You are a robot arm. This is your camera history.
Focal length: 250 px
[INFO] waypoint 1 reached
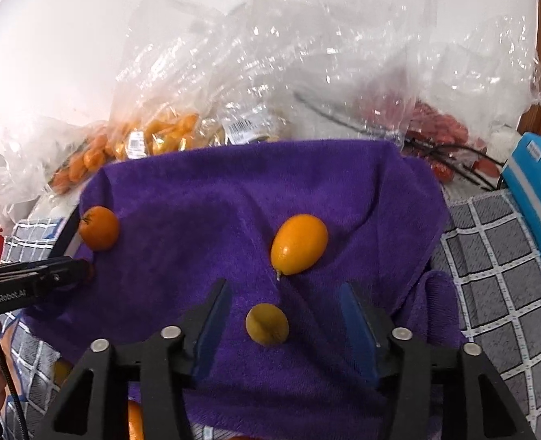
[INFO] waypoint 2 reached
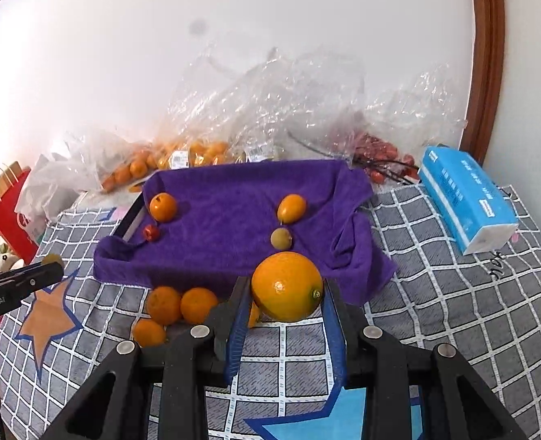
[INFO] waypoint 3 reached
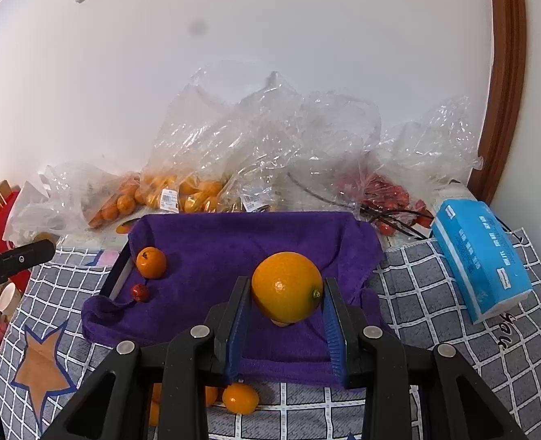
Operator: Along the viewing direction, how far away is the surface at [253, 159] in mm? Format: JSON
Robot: {"result_mm": 354}
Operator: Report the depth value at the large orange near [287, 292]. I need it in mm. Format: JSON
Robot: {"result_mm": 100}
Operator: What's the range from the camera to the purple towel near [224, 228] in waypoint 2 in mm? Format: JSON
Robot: {"result_mm": 329}
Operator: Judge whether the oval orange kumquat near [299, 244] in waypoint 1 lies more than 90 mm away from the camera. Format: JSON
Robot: {"result": true}
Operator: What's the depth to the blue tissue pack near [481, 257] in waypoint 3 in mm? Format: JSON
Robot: {"result_mm": 200}
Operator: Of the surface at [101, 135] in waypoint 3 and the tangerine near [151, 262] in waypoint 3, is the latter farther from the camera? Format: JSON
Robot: {"result": false}
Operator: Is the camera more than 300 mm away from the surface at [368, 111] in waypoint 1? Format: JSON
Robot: {"result": false}
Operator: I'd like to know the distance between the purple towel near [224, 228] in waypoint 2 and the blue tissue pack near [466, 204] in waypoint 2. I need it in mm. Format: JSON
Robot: {"result_mm": 306}
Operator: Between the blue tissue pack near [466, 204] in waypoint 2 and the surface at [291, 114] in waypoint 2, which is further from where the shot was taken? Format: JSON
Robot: {"result": "surface at [291, 114] in waypoint 2"}
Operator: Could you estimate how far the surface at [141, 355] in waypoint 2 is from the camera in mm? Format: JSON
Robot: {"result_mm": 65}
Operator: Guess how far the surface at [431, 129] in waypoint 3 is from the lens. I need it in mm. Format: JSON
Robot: {"result_mm": 321}
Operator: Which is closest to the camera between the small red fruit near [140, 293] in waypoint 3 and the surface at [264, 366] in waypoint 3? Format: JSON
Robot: {"result": "surface at [264, 366] in waypoint 3"}
